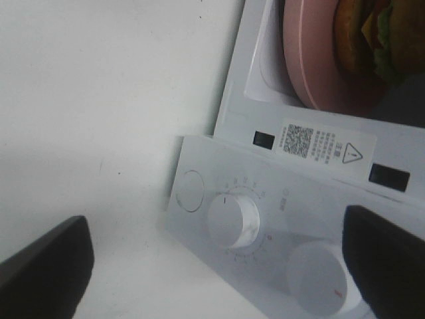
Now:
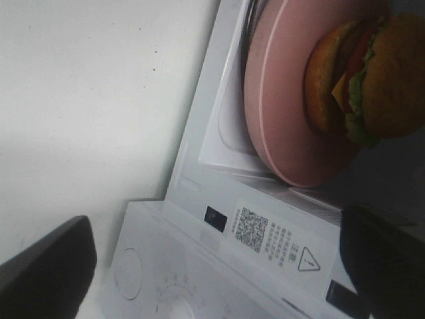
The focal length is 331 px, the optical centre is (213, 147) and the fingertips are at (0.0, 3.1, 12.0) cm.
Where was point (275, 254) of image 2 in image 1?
[321, 155]
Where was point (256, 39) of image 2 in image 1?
out of view
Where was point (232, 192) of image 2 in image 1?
[278, 114]
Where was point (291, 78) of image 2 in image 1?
[322, 22]
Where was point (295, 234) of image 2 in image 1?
[339, 135]
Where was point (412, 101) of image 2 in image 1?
out of view
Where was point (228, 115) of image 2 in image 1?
[268, 55]
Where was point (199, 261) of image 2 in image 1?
[257, 161]
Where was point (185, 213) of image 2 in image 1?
[235, 141]
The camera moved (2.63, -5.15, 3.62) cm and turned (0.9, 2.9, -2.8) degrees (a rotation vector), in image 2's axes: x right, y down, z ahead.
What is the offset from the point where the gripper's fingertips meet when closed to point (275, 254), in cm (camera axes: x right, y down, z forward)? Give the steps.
In image 1: (321, 155)
Lens distortion: small
With the camera's turn undone = (321, 155) rotated by (-0.9, -2.9, 2.8) degrees = (302, 165)
Disparity in y = 165 - 254 = -89 px
Pixels from centre = 165 - 147 = 18 px
Depth = (focal length * move down - pixels from centre * move ahead) / disparity = (331 * (-5.15) - 18 * 3.62) / (-89) = (-1704.65 - 65.16) / (-89) = -1769.81 / (-89) = 19.9 cm
Right of the camera = (x - centre x) * depth / focal length = (275 - 213) * 19.9 / 331 = 3.7 cm
Down from the camera = (y - centre y) * depth / focal length = (254 - 147) * 19.9 / 331 = 6.4 cm
From the fingertips = (right, down, depth) - fingertips = (3.7, 6.4, 19.9) - (0.0, 3.1, 12.0) = (3.7, 3.3, 7.9) cm
Between the fingers? no
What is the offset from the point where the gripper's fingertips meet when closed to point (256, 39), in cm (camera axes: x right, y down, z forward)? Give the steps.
In image 1: out of view, so can't triangulate
Estimated depth: about 24.8 cm
Right of the camera = (x - centre x) * depth / focal length = (256 - 213) * 24.8 / 331 = 3.2 cm
Down from the camera = (y - centre y) * depth / focal length = (39 - 147) * 24.8 / 331 = -8.1 cm
From the fingertips = (right, down, depth) - fingertips = (3.2, -8.1, 24.8) - (0.0, 3.1, 12.0) = (3.2, -11.2, 12.8) cm
Between the fingers? no
